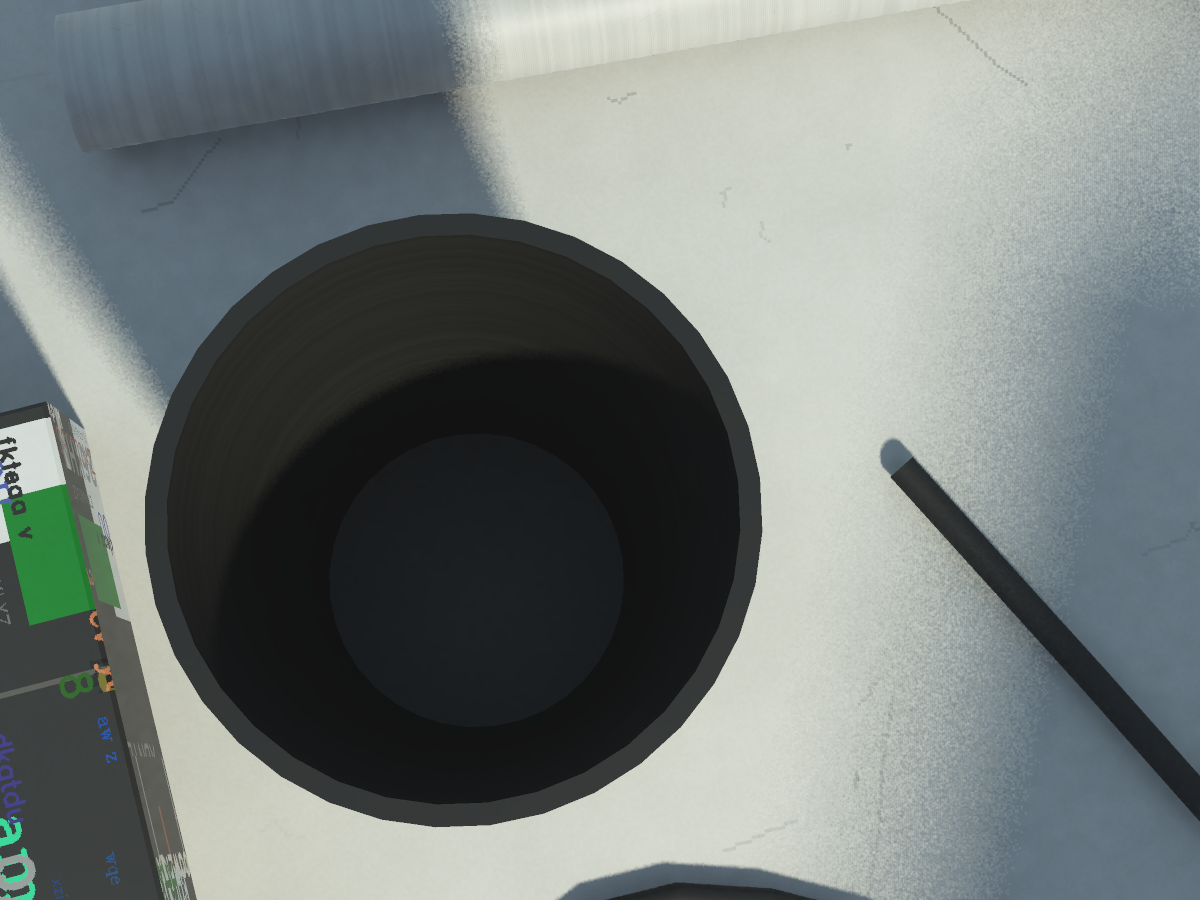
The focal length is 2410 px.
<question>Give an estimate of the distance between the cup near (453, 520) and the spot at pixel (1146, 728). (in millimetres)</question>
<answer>128 millimeters</answer>
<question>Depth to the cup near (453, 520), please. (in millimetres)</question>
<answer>429 millimeters</answer>
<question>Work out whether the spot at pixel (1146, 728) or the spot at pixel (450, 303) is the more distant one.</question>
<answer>the spot at pixel (1146, 728)</answer>
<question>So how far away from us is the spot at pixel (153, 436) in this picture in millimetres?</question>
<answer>434 millimeters</answer>
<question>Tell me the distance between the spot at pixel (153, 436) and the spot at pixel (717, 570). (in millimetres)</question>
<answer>138 millimeters</answer>
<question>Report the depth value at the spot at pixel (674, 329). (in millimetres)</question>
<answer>329 millimeters</answer>
